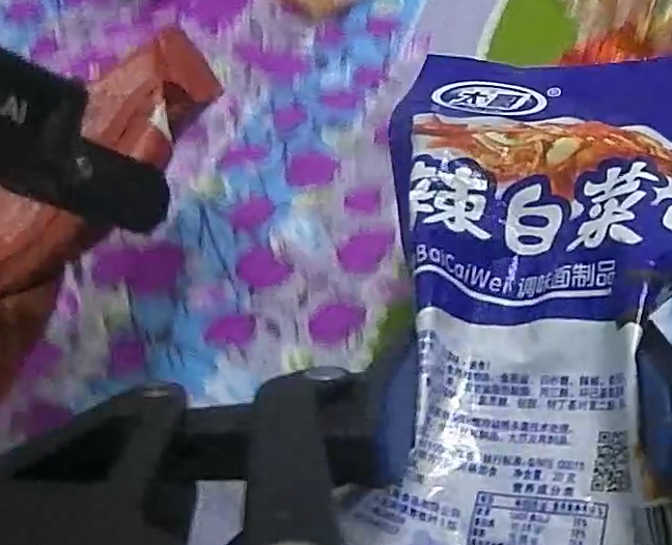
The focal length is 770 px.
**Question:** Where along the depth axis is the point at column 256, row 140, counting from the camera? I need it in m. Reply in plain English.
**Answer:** The camera sees the point at column 256, row 140 at a depth of 0.339 metres.

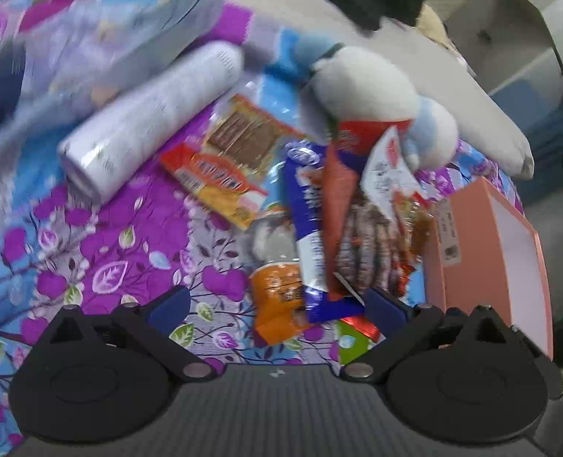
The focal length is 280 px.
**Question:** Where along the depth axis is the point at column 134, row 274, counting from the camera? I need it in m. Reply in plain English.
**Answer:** The camera sees the point at column 134, row 274 at a depth of 0.172 metres.

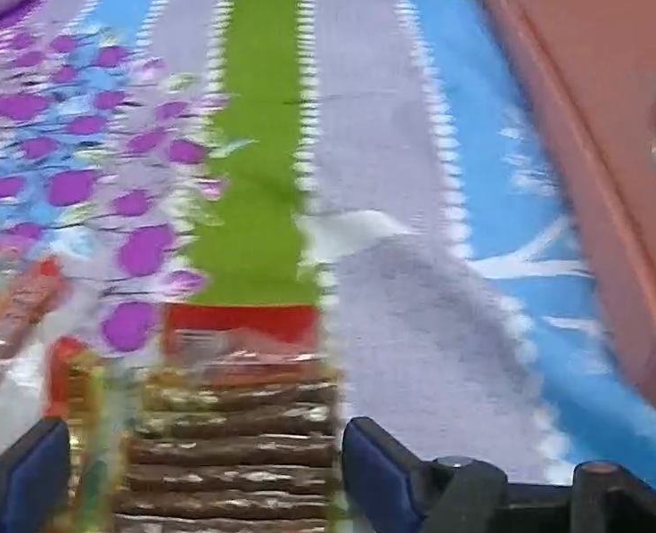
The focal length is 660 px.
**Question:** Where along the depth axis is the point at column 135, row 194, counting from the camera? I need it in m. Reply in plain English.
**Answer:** The camera sees the point at column 135, row 194 at a depth of 0.242 metres.

